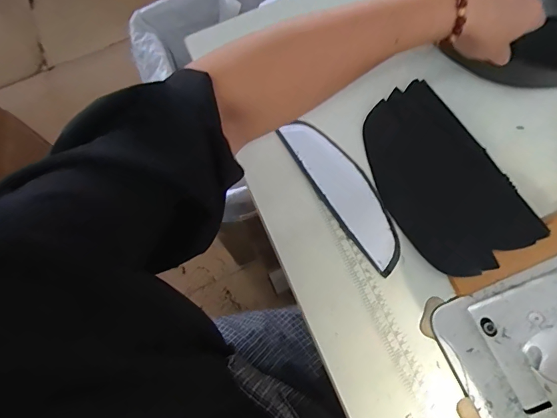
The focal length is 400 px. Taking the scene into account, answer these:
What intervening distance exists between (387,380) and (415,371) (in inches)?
1.11

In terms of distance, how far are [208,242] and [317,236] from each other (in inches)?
5.77

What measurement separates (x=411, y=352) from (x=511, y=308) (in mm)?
105

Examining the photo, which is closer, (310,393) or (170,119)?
(170,119)

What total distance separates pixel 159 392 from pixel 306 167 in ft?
0.953

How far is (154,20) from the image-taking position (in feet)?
2.848

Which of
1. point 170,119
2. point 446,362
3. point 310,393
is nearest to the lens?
point 170,119

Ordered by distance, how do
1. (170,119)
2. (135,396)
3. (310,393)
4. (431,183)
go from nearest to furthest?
(135,396) < (170,119) < (431,183) < (310,393)

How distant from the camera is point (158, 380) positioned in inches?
10.01

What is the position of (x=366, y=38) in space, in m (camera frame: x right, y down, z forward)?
(0.072, -0.138, 0.328)

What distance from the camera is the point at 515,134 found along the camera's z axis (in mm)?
469

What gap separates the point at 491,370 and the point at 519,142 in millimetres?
256

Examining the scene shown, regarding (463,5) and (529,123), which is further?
(529,123)

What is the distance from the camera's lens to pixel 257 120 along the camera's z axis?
14.08 inches

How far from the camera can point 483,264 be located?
1.343 feet

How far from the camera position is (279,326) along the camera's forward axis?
592mm

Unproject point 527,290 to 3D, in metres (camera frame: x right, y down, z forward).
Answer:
(0.244, 0.080, 0.397)

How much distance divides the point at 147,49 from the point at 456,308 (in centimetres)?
78.0

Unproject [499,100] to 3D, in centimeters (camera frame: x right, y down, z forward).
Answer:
(26.2, -12.9, 48.0)

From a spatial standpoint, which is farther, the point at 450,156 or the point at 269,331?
the point at 269,331

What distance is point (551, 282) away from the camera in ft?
1.296

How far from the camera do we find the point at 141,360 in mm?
250

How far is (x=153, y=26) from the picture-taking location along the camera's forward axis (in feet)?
2.843
